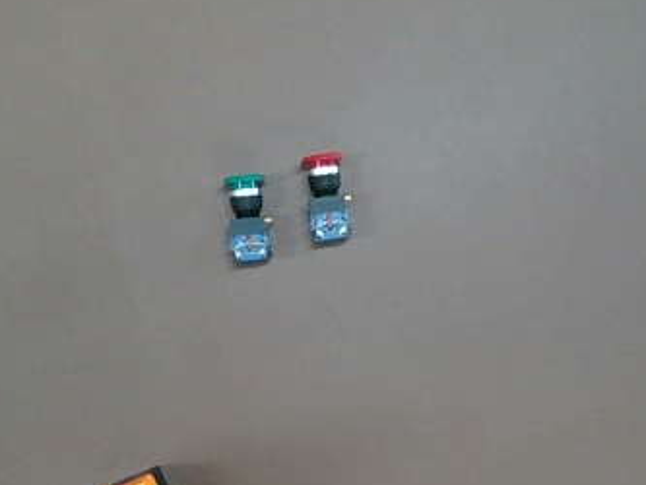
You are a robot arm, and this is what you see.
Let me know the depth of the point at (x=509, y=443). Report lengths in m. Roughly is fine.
0.70 metres
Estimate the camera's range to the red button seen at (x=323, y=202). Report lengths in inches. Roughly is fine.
27 inches
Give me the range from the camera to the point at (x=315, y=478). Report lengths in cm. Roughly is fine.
70 centimetres
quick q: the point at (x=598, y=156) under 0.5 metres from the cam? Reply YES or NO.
NO
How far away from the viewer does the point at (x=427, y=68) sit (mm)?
714 millimetres
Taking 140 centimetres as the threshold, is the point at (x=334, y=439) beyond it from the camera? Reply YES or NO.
NO
